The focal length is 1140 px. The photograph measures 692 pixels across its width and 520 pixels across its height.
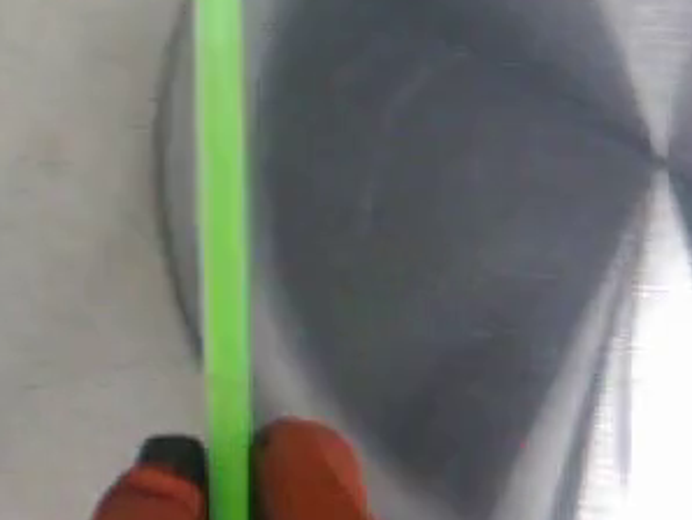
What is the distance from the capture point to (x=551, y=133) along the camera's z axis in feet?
1.019

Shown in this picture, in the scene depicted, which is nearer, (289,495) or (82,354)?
(289,495)

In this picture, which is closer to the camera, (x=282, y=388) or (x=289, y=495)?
(x=289, y=495)

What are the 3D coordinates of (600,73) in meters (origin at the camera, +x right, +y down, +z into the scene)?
(0.067, -0.050, 0.312)

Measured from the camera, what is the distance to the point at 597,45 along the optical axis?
31.3 centimetres

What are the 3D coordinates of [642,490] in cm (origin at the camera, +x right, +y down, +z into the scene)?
(7.2, 5.6, 29.5)

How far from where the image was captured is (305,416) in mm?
298

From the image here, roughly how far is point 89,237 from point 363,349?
8.1 cm

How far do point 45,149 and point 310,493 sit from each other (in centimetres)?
23.6

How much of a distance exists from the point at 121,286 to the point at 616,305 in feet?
0.425

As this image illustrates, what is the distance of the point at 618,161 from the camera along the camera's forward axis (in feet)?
1.013

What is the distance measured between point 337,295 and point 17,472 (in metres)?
0.098

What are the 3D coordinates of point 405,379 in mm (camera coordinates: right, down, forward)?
(15, 31, 302)

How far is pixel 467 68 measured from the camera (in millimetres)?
313

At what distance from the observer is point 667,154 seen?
1.012 feet

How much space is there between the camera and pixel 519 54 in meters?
0.314

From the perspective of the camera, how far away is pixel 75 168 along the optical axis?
0.314m

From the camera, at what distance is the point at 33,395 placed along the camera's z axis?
30.6cm

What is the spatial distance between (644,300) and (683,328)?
0.011 m

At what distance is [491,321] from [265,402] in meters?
0.062
